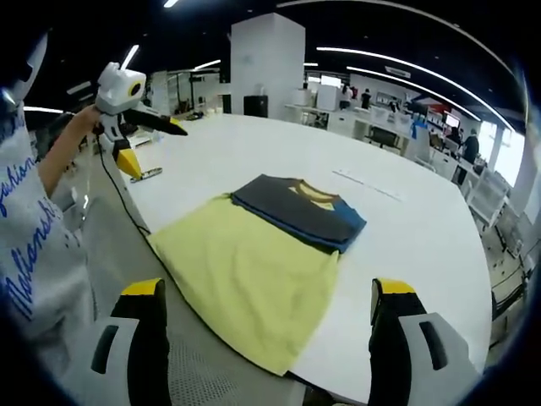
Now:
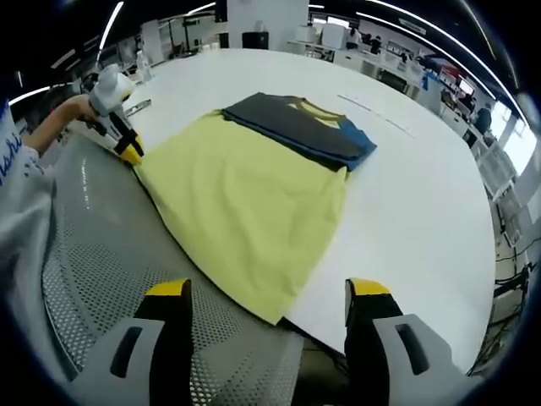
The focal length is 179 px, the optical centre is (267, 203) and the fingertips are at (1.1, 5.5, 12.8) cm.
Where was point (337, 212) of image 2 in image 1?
[331, 290]
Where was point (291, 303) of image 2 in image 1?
[294, 361]
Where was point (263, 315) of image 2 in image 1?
[271, 369]
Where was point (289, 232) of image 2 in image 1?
[291, 308]
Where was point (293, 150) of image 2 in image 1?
[294, 236]
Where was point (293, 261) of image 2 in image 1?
[295, 330]
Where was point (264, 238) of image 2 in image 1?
[270, 313]
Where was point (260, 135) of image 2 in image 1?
[265, 222]
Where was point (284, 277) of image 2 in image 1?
[287, 341]
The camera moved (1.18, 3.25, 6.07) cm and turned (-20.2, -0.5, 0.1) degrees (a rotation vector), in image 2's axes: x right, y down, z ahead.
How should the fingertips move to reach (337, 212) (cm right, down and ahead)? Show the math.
In image 1: (331, 290)
Lens distortion: too large to triangulate
Depth ≈ 22.4 cm
Right of the camera ≈ 9.2 cm
Down from the camera ≈ 1.3 cm
Offset = (right, down, depth) - fingertips = (9.2, 1.3, 22.4) - (1.1, 5.5, 12.8) = (8.1, -4.2, 9.6) cm
Would the fingertips close on that exact spot? no
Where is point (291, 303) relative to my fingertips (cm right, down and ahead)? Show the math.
In image 1: (294, 361)
Lens distortion: too large to triangulate
Depth ≈ 16.7 cm
Right of the camera ≈ 2.5 cm
Down from the camera ≈ 10.7 cm
Offset = (right, down, depth) - fingertips = (2.5, 10.7, 16.7) - (1.1, 5.5, 12.8) = (1.4, 5.2, 3.9) cm
Would the fingertips close on that exact spot? no
